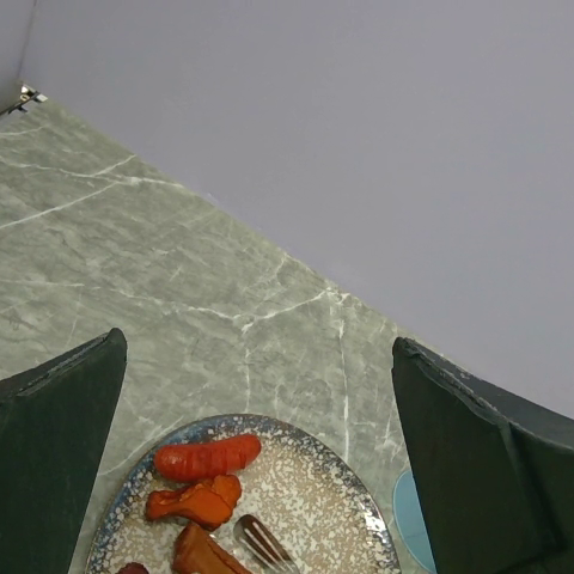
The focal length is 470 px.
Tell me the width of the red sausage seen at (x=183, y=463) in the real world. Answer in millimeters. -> 26 millimeters
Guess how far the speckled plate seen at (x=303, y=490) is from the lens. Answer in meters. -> 0.421 meters
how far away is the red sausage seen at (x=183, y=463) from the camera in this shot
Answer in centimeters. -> 34.7 centimeters
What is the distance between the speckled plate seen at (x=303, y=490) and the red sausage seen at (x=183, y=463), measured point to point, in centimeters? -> 13.0 centimeters
